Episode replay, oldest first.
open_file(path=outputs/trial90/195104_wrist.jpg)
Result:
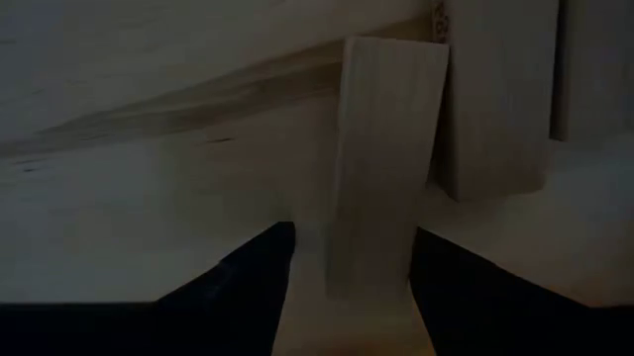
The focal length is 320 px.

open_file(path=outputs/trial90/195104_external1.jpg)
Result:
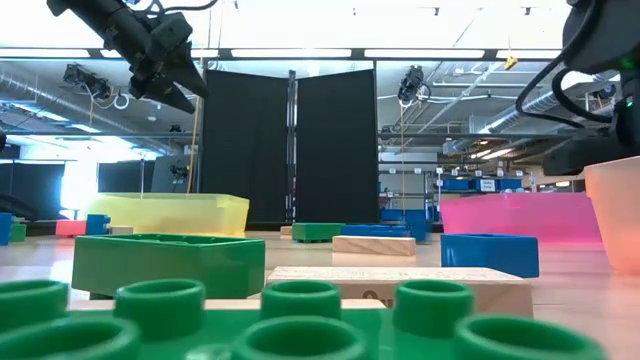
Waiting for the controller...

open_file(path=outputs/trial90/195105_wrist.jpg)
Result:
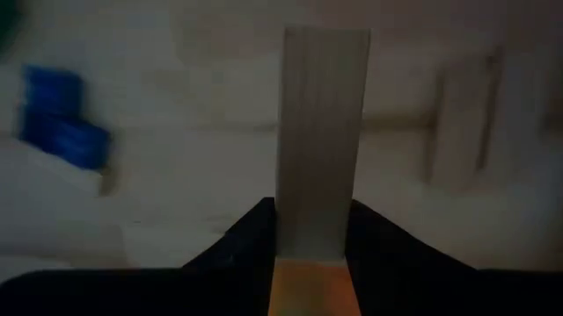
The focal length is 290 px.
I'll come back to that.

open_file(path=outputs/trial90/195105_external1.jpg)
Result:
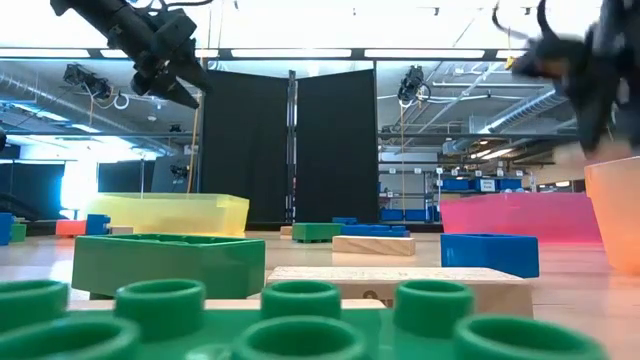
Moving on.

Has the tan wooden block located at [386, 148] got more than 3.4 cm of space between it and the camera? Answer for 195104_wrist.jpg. yes
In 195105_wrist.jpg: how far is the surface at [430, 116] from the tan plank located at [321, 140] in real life about 12.6 cm
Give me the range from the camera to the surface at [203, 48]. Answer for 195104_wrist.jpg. about 8.6 cm
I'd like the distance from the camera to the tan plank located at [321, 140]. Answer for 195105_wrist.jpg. about 8.8 cm
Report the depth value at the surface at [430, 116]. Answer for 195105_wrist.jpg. about 18.1 cm
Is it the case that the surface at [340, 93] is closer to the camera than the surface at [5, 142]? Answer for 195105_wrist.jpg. yes
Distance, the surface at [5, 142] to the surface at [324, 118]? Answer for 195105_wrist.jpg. about 33.8 cm
